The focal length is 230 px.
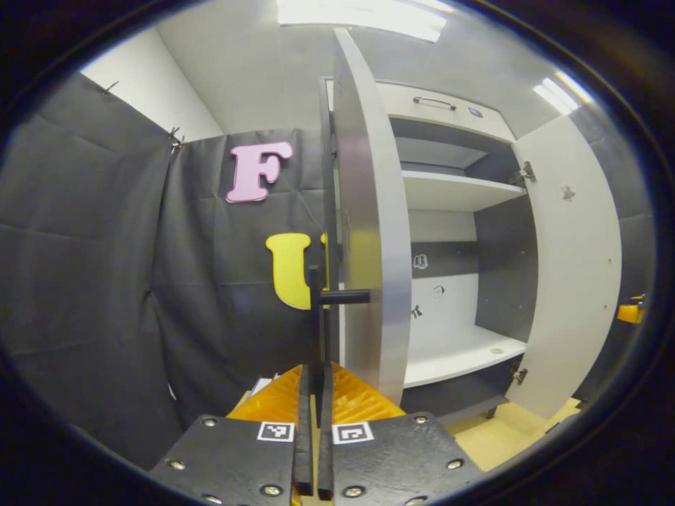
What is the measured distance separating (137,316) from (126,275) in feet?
0.618

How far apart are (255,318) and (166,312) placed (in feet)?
1.168

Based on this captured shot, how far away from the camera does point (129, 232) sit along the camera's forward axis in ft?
1.981

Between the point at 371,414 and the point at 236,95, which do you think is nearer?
the point at 371,414

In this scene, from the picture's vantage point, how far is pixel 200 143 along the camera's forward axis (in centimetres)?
71.3

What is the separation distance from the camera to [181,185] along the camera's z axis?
68.2 cm

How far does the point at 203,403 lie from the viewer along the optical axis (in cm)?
63.2

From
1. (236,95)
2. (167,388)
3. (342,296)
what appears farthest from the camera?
(236,95)

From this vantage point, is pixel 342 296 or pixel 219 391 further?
pixel 219 391

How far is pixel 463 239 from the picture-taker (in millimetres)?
528

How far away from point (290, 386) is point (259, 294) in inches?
26.20

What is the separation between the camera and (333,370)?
11.8 centimetres

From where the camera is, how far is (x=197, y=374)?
0.640 m

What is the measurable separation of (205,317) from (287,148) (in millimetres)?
794

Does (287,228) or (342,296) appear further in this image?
(287,228)

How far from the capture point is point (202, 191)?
71.0 centimetres

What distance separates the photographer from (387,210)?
10.0cm

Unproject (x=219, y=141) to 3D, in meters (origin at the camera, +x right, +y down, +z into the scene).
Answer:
(-0.474, -0.531, 0.731)

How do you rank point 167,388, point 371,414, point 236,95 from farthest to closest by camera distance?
point 236,95 → point 167,388 → point 371,414

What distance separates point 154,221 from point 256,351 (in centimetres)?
68.7

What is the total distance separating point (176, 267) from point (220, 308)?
24.1 cm

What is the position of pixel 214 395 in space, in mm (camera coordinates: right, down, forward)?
(-494, 675, 648)

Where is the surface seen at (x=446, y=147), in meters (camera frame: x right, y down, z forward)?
(0.296, -0.318, 0.488)
